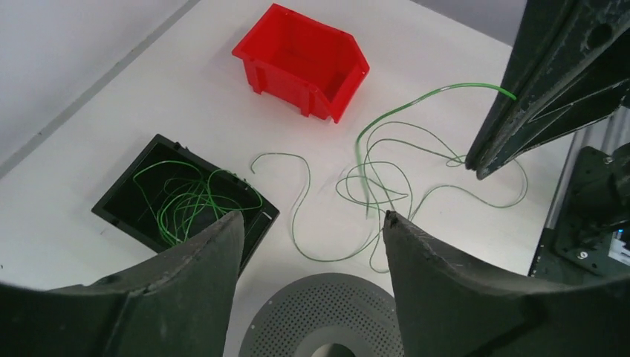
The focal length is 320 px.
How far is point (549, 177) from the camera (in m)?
0.50
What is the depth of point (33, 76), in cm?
45.5
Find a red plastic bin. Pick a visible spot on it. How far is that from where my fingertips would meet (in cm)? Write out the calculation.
Where the fingertips would meet: at (313, 217), depth ~ 14.9 cm
Red plastic bin: at (304, 62), depth ~ 56.1 cm
Ahead = object depth - fingertip depth = 56.1 - 14.9 = 41.2 cm
Right of the fingertips ~ -1.9 cm
Down from the fingertips ~ -22.3 cm
Straight-line distance = sqrt(ahead**2 + right**2 + down**2) = sqrt(41.2**2 + (-1.9)**2 + (-22.3)**2) = 46.9 cm
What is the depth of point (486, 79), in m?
0.57
